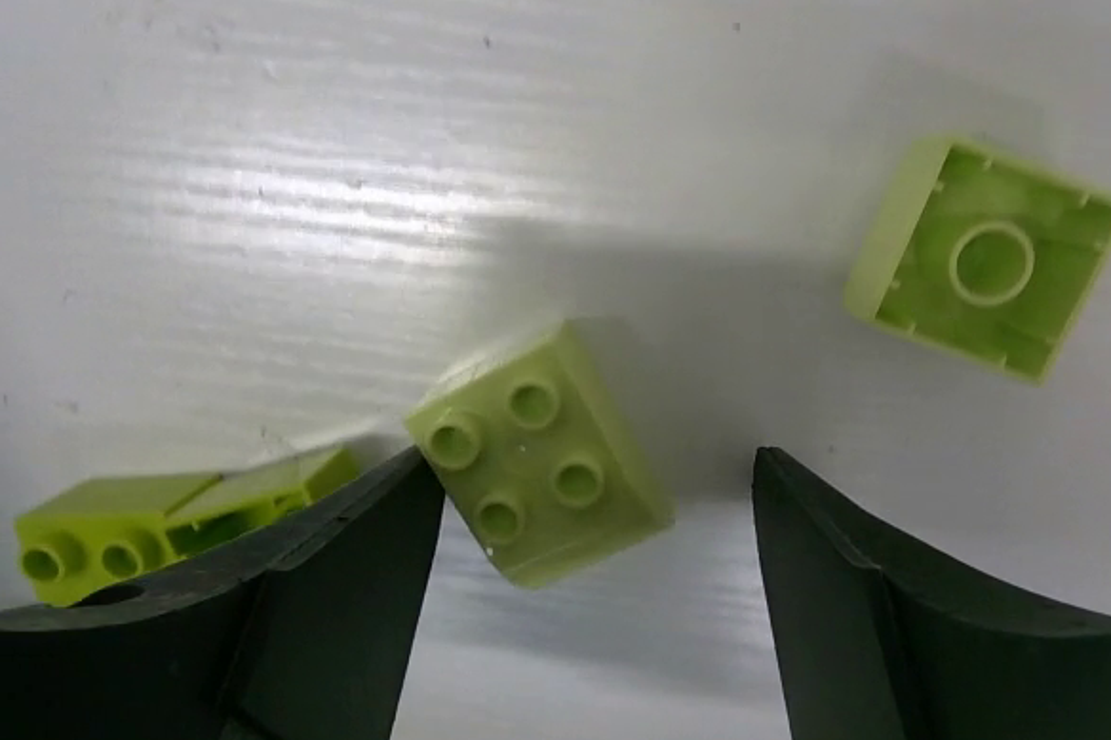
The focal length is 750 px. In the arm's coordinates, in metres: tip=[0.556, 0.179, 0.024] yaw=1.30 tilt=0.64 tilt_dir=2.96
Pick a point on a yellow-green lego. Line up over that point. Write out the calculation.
Yellow-green lego: at (984, 250)
Spot straight below the gripper: (594, 463)
Offset right in the image ~ 0.066 m
Offset up in the image ~ 0.044 m
Image right, in the arm's axes = (cos(yaw), sin(yaw)) = (cos(1.30), sin(1.30)) = (0.267, 0.964)
Image up, in the arm's axes = (-sin(yaw), cos(yaw)) = (-0.964, 0.267)
Move = offset right * image right + offset up * image up = 0.066 * (0.267, 0.964) + 0.044 * (-0.964, 0.267) = (-0.025, 0.075) m
New position = tip + move = (0.556, 0.179) + (-0.025, 0.075) = (0.531, 0.254) m
Distance to move = sqrt((-0.025)**2 + 0.075**2) = 0.079 m
Already lined up (within 0.02 m)? 0.079 >= 0.02, so no
